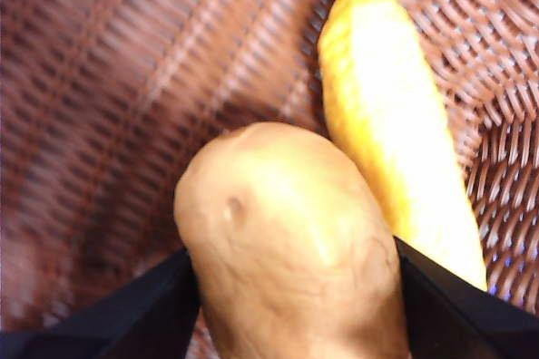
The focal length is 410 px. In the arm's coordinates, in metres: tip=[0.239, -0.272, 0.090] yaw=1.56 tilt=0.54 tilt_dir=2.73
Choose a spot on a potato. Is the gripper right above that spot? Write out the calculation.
Potato: at (295, 249)
Where the gripper would land: (297, 250)
Offset right in the image ≈ -0.010 m
Offset up in the image ≈ 0.003 m
Image right, in the arm's axes = (cos(yaw), sin(yaw)) = (cos(1.56), sin(1.56)) = (0.011, 1.000)
Image up, in the arm's axes = (-sin(yaw), cos(yaw)) = (-1.000, 0.011)
Move = offset right · image right + offset up · image up = -0.010 · (0.011, 1.000) + 0.003 · (-1.000, 0.011) = (-0.003, -0.010) m
Target = tip + move = (0.239, -0.272) + (-0.003, -0.010) = (0.236, -0.282) m
Distance to move = √((-0.003)² + (-0.010)²) = 0.010 m
Lined up (within 0.02 m)? 0.010 < 0.02, so yes
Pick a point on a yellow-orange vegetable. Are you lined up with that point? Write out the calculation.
Yellow-orange vegetable: at (399, 130)
Where the gripper would land: (297, 250)
Offset right in the image ≈ 0.036 m
Offset up in the image ≈ 0.040 m
Image right, in the arm's axes = (cos(yaw), sin(yaw)) = (cos(1.56), sin(1.56)) = (0.011, 1.000)
Image up, in the arm's axes = (-sin(yaw), cos(yaw)) = (-1.000, 0.011)
Move = offset right · image right + offset up · image up = 0.036 · (0.011, 1.000) + 0.040 · (-1.000, 0.011) = (-0.040, 0.036) m
Target = tip + move = (0.239, -0.272) + (-0.040, 0.036) = (0.199, -0.236) m
Distance to move = √((-0.040)² + 0.036²) = 0.054 m
Lined up (within 0.02 m)? 0.054 ≥ 0.02, so no
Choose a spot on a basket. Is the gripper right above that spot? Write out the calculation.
Basket: at (119, 85)
Where the gripper would land: (297, 250)
Offset right in the image ≈ -0.060 m
Offset up in the image ≈ 0.058 m
Image right, in the arm's axes = (cos(yaw), sin(yaw)) = (cos(1.56), sin(1.56)) = (0.011, 1.000)
Image up, in the arm's axes = (-sin(yaw), cos(yaw)) = (-1.000, 0.011)
Move = offset right · image right + offset up · image up = -0.060 · (0.011, 1.000) + 0.058 · (-1.000, 0.011) = (-0.059, -0.059) m
Target = tip + move = (0.239, -0.272) + (-0.059, -0.059) = (0.180, -0.331) m
Distance to move = √((-0.059)² + (-0.059)²) = 0.083 m
Lined up (within 0.02 m)? 0.083 ≥ 0.02, so no
